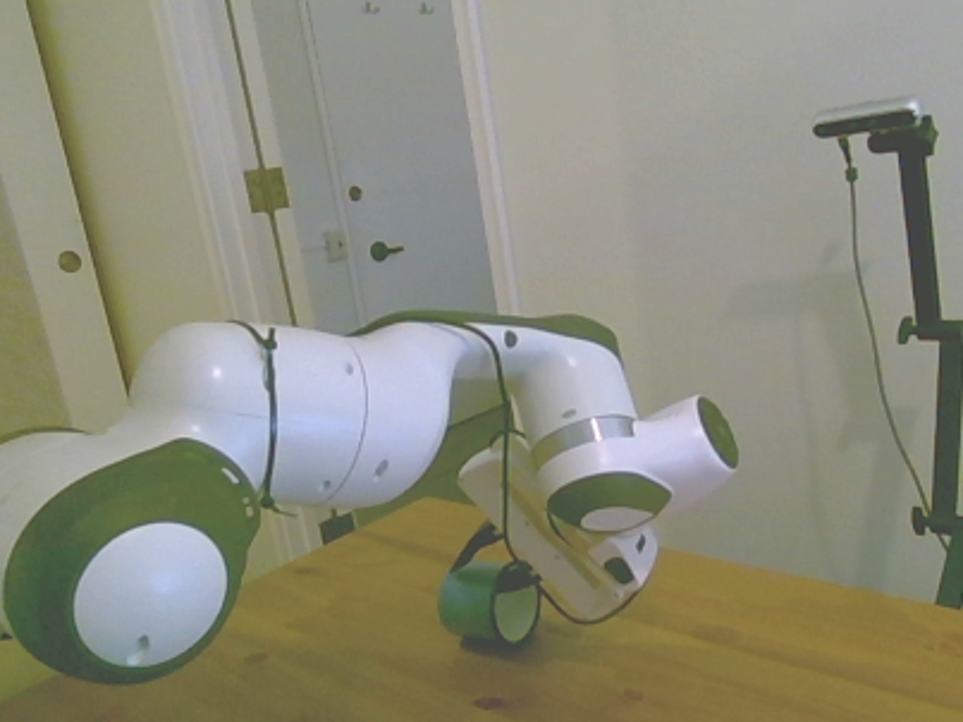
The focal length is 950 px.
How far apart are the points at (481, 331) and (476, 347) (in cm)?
1.3
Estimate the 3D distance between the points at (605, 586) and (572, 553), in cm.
4.5
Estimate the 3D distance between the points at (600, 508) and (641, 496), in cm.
3.5
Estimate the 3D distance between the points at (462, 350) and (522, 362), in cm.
9.8
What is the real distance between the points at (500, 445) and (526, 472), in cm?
3.8
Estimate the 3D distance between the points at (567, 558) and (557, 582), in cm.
3.3
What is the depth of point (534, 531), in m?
0.904
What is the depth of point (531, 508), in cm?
89.5
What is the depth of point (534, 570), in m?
0.939
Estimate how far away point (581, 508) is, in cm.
73.2
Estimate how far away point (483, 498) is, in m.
0.908
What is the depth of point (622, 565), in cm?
86.1
